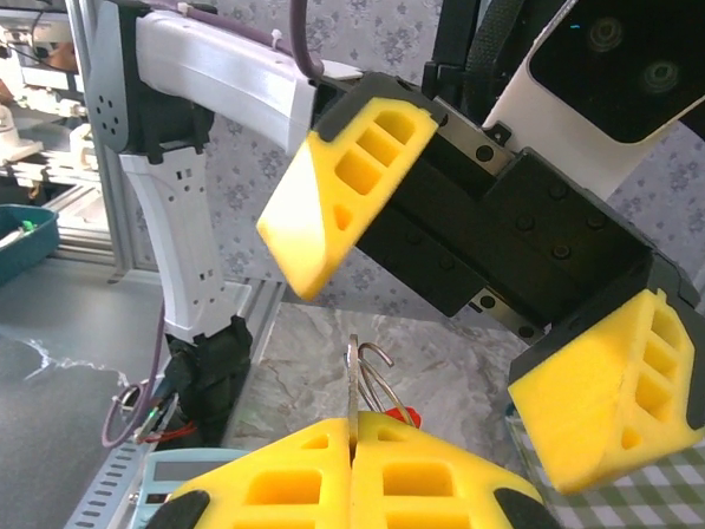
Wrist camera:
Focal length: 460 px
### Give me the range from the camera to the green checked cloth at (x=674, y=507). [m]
Approximately 0.530 m.

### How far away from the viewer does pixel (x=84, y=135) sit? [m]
Approximately 1.181 m.

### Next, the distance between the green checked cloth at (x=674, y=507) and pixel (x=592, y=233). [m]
Approximately 0.558 m.

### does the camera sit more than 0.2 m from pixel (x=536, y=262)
No.

